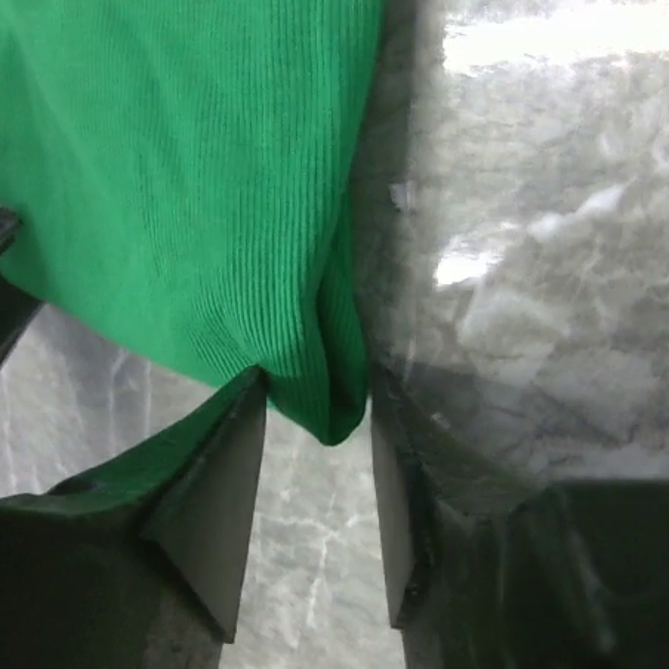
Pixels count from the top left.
### Along the gripper's pointing direction, would the green cloth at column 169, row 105 lie beyond a 10 cm advance?
no

### Would the gripper have to move left or right to meet the green cloth? Use a full sentence.
The green cloth is positioned to the gripper's left.

